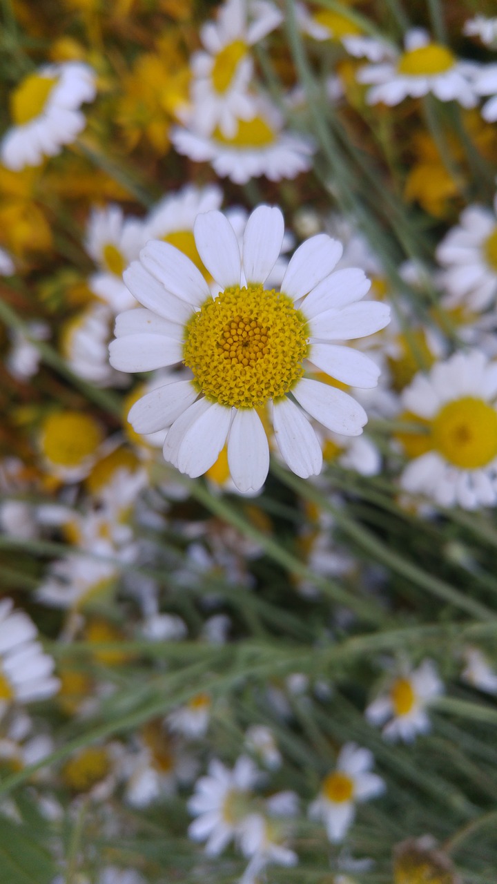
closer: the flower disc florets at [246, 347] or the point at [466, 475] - the flower disc florets at [246, 347]
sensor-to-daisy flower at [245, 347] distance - 10 centimeters
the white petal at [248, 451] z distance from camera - 10 centimeters
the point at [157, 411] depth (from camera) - 10 centimeters
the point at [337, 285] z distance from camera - 10 centimeters
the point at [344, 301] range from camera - 10 centimeters
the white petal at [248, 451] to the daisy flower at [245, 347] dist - 1 centimeter
